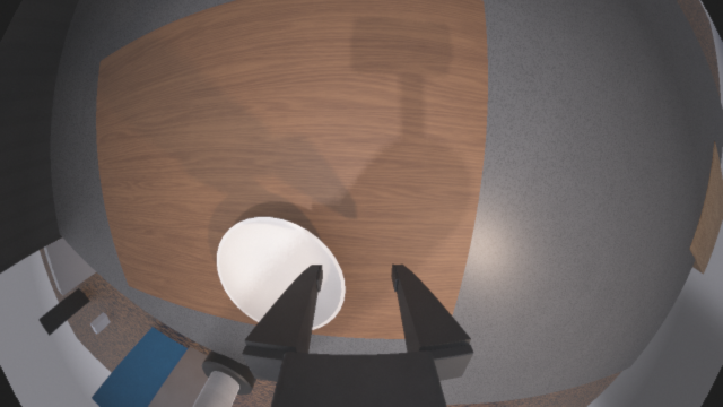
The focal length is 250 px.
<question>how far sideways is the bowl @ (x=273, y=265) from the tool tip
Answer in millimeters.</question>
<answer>That's 81 millimeters to the left.</answer>
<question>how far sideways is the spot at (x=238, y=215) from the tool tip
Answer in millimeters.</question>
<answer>That's 112 millimeters to the left.</answer>
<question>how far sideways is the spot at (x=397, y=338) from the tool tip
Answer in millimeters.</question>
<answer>That's 44 millimeters to the right.</answer>
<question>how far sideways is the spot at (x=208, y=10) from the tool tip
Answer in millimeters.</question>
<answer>That's 148 millimeters to the left.</answer>
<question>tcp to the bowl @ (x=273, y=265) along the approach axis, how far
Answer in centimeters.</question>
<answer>Estimated 4.9 centimeters.</answer>
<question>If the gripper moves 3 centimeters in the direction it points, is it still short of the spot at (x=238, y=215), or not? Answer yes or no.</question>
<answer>Yes</answer>
